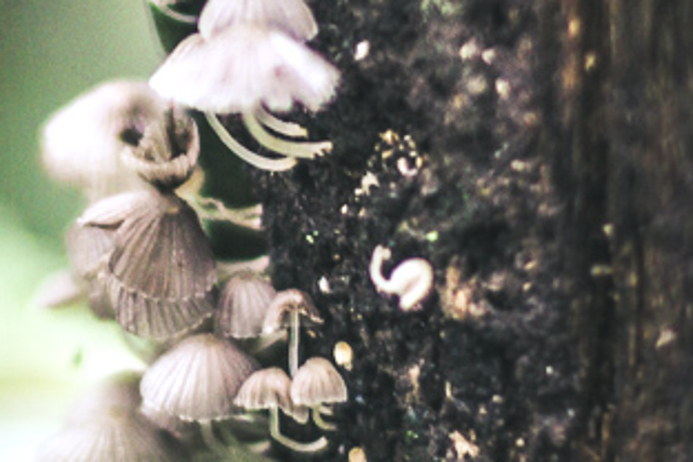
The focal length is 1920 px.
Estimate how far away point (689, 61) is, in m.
0.12
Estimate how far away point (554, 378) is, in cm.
12.5
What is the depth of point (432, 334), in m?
0.13
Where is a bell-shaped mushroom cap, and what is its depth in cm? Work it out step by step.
Location: (245, 72)
Opposite edges: (154, 69), (338, 78)
Apparent span = √((338 − 154)² + (78 − 69)²) = 184 px
Actual span ≈ 1.2 cm
Distance from the camera = focal length × actual span ÷ apparent span = 1920 × 1.2 ÷ 184 = 12.5 cm
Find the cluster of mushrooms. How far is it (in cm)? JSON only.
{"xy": [232, 38], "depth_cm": 12.7}
